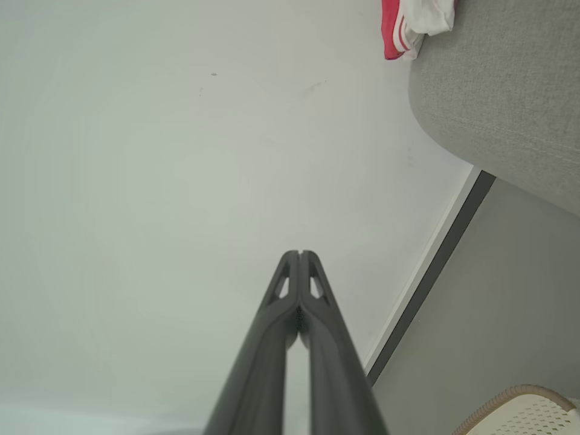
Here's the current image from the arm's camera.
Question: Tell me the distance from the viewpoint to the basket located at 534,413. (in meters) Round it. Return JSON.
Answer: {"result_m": 0.34}

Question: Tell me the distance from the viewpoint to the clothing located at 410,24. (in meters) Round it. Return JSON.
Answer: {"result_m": 0.28}

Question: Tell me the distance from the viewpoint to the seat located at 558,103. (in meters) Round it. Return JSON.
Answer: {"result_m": 0.17}

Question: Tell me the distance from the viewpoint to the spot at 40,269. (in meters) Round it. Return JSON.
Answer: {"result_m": 0.65}

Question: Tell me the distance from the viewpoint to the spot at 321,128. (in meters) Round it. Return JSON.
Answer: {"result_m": 0.56}

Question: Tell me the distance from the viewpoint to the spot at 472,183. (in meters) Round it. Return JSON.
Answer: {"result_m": 0.61}

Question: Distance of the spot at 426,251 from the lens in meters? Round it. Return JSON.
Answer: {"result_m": 0.68}

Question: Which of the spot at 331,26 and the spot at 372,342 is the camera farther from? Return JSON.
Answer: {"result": "spot at 372,342"}

